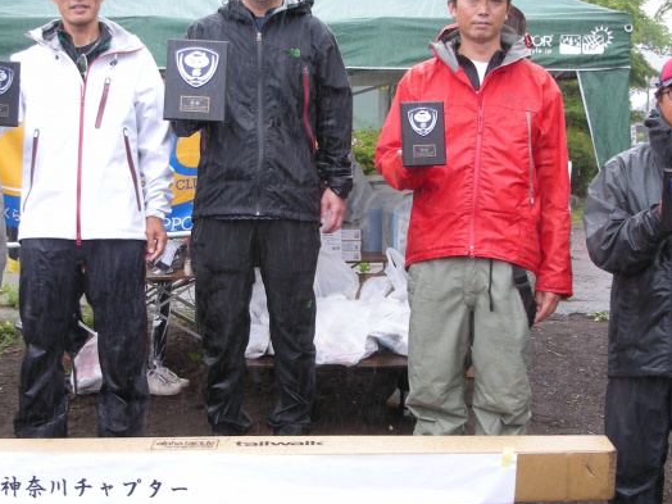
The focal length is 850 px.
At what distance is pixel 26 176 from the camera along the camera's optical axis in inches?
123

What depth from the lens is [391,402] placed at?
4.95 metres

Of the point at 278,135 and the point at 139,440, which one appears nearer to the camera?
the point at 139,440

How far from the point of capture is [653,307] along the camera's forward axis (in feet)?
9.35

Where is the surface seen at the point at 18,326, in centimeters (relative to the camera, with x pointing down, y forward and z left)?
(60, 672, 258)

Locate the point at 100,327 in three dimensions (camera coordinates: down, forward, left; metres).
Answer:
(0.28, 3.13, 0.88)

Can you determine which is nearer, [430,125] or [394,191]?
[430,125]

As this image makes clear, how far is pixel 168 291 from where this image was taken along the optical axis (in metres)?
5.19

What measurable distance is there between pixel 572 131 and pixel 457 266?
17231 mm

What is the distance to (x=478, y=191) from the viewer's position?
3.08 metres

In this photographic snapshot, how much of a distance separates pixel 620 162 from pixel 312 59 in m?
1.23

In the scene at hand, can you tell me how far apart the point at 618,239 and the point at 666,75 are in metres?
0.56

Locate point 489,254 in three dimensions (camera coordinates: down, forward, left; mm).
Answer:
(10, 3053, -542)

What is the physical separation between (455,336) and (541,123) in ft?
2.73

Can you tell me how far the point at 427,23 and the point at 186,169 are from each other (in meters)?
1.67

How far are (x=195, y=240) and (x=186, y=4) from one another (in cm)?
237

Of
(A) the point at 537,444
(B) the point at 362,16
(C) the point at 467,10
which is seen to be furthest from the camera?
(B) the point at 362,16

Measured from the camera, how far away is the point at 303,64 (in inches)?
132

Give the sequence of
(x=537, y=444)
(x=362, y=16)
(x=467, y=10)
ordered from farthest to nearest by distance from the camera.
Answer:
(x=362, y=16), (x=467, y=10), (x=537, y=444)

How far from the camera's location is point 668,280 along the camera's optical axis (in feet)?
9.28

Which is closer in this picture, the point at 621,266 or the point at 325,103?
the point at 621,266

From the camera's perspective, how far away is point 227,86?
3.29 metres

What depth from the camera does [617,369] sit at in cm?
292
